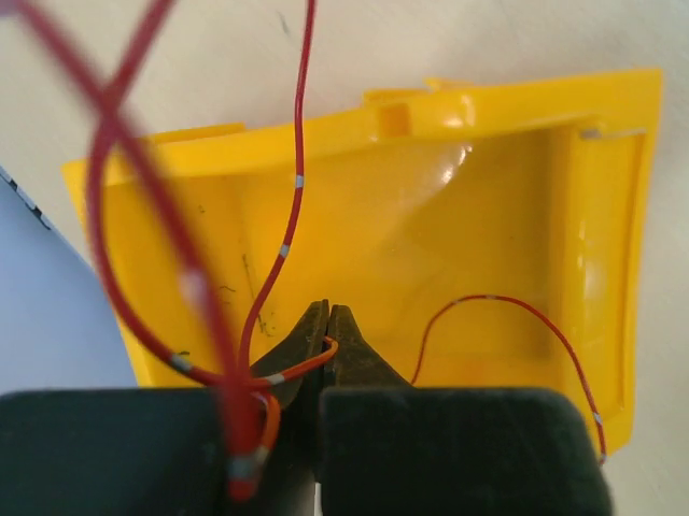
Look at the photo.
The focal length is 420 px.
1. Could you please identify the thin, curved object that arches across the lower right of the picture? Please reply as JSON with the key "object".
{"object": "red wire with pale bands"}
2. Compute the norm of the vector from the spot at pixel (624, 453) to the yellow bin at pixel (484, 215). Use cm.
around 11.7 centimetres
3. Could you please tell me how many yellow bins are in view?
There is one yellow bin in view.
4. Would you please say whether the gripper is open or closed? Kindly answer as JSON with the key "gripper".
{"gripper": "closed"}
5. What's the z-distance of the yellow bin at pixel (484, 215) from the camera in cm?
around 16.5 centimetres
